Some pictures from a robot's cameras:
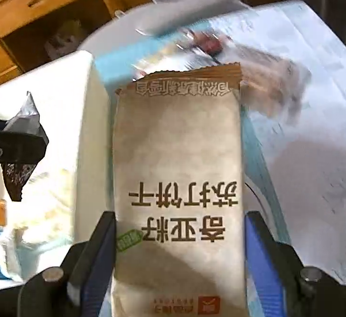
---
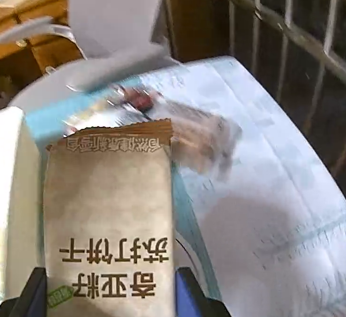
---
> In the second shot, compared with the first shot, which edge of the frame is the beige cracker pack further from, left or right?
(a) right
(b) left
(a)
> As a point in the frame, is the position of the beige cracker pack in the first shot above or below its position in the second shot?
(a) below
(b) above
(b)
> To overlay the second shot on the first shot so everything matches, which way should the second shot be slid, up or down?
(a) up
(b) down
(a)
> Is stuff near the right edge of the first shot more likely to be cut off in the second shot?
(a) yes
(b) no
(b)
